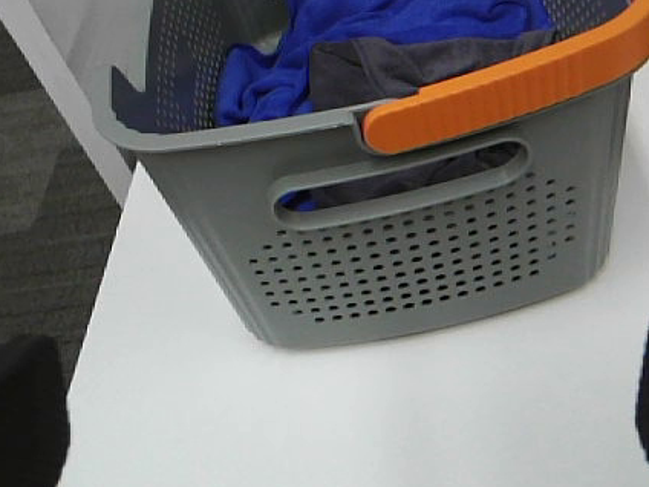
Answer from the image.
In terms of depth, which comes first from the camera: the blue cloth at pixel (372, 14) or point (508, 173)? Reply in plain English.
Answer: The closer one is point (508, 173).
Could you figure out which of the grey cloth at pixel (418, 68) and point (556, 334) is farther away? Reply in plain English.
Answer: Farther: the grey cloth at pixel (418, 68)
Please verify whether the lens is less than 7.2 inches from point (149, 166).
Answer: no
the depth at point (516, 308)? Reply in plain English.
Answer: The camera is 17.8 inches from point (516, 308).
Find the depth of point (45, 54). Reply in plain English.
Answer: The camera is 22.3 inches from point (45, 54).
Depth to point (293, 339), please. Reply in plain English.
Answer: 17.8 inches or so.
